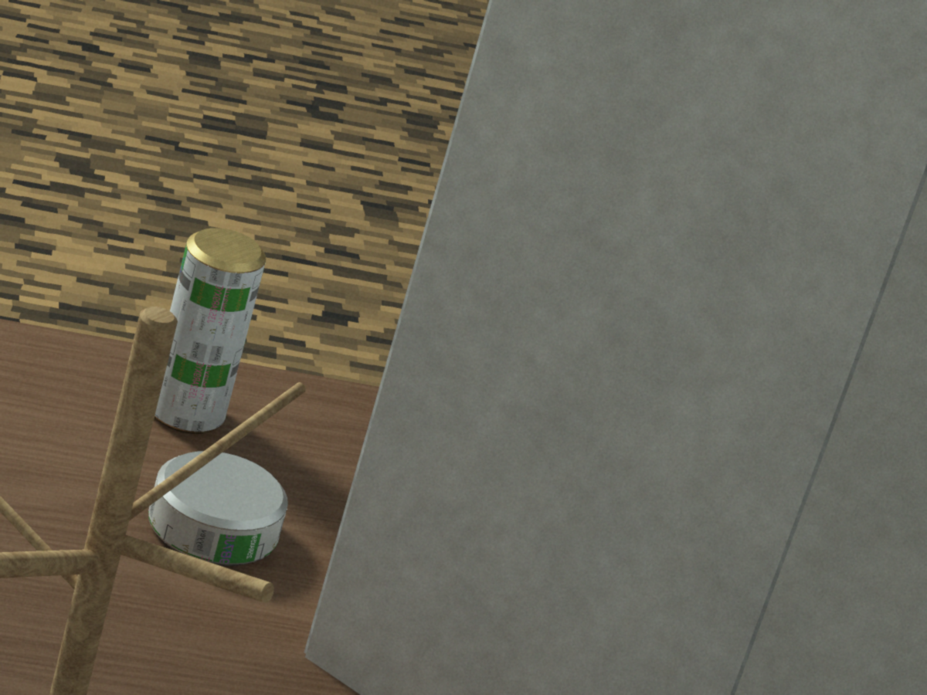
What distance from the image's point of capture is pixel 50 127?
4.26 metres

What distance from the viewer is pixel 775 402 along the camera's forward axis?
1654 millimetres

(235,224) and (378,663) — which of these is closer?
(378,663)

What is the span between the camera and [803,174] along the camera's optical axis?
1.61m

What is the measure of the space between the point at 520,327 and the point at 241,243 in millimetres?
363

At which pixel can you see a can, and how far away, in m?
(220,510), 1.956 m

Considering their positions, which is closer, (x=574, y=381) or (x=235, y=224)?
(x=574, y=381)

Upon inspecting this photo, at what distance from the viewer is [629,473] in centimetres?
172.3

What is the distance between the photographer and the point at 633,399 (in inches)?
67.26

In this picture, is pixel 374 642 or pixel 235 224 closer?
pixel 374 642

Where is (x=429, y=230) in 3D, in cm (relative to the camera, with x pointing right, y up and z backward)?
(-1.9, 6.6, -175.9)

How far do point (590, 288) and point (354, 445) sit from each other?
1.512ft

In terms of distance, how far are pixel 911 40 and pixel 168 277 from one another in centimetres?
251.4

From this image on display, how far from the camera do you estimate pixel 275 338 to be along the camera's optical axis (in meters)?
3.93

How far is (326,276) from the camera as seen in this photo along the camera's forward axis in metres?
4.10

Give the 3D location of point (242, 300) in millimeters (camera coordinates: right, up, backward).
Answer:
(-144, 31, -2042)

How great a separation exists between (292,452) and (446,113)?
2.56 meters

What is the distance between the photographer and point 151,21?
463.5 cm
